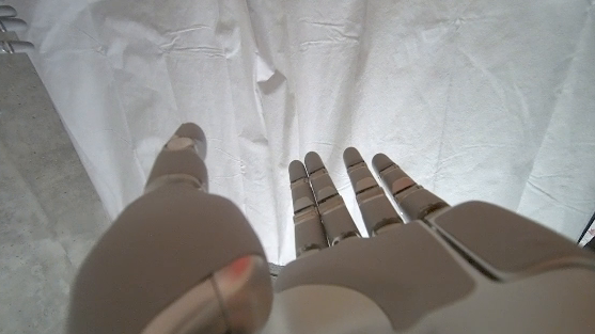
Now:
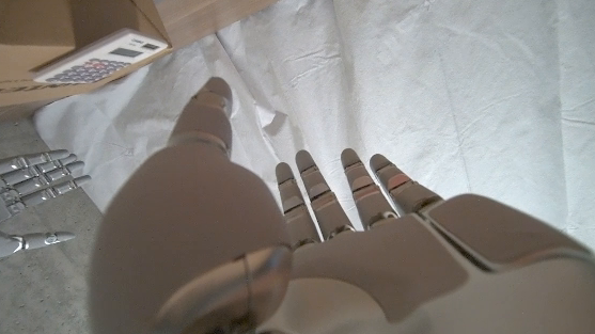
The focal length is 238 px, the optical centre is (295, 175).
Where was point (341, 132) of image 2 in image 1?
[334, 118]
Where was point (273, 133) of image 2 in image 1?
[267, 92]
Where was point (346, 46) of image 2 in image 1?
[368, 32]
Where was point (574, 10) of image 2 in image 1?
[578, 88]
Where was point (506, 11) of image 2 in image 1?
[524, 63]
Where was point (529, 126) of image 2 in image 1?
[498, 178]
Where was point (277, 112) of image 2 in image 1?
[276, 71]
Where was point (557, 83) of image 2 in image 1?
[536, 149]
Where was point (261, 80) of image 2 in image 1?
[270, 30]
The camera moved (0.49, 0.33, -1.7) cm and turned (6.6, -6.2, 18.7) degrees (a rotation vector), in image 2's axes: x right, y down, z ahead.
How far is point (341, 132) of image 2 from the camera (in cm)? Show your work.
Match in image 1: (334, 118)
Lens distortion: small
Corrected for the turn = (334, 118) rotated by (-6.6, 6.2, -18.7) degrees = (343, 132)
Shift in x = 343 - 341 = 2 px, too small to triangulate
Depth ~ 66.2 cm
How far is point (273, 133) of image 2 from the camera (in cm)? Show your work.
Match in image 1: (267, 92)
Lens distortion: small, but non-square pixels can throw off triangulation
Depth ~ 67.5 cm
